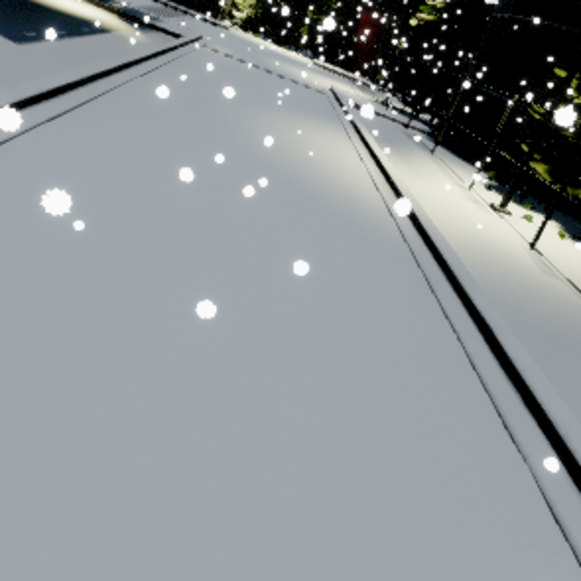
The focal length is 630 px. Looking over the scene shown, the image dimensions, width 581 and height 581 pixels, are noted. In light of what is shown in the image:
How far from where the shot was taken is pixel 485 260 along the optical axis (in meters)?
12.8

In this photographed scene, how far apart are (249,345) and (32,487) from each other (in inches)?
106

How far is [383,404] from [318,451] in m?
1.25

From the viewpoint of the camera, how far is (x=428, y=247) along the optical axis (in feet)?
38.0

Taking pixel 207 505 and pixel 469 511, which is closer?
pixel 207 505

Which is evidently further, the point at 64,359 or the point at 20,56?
the point at 20,56

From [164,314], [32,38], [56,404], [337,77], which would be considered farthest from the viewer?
[337,77]

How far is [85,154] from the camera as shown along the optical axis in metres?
9.45

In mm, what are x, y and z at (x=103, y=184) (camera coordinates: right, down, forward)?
(-2555, -1472, 8617)

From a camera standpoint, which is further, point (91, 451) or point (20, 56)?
point (20, 56)

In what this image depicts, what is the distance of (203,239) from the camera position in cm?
815

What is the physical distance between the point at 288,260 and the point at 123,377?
4.00 m

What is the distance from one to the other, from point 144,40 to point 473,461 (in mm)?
24770

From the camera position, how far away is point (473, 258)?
1285 centimetres

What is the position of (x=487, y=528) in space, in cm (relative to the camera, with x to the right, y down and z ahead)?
(153, 184, 496)

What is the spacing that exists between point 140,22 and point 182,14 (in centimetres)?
1886

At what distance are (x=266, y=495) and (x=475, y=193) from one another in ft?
55.2

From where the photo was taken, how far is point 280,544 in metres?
4.07

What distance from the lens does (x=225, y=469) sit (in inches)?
176

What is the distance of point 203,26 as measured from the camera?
43.0 metres

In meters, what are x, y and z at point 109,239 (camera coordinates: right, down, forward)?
(-2.03, -0.59, 7.11)

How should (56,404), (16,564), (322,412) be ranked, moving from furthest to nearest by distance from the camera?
(322,412)
(56,404)
(16,564)

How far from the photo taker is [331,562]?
4.09m
